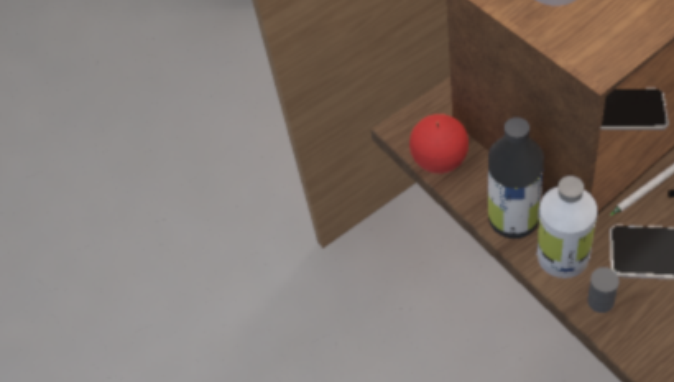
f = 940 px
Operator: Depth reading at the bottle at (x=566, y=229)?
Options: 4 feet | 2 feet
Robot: 4 feet
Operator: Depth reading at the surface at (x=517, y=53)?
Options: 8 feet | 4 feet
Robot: 4 feet
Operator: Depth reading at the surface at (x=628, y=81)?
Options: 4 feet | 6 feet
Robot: 4 feet
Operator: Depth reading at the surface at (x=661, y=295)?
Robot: 4 feet
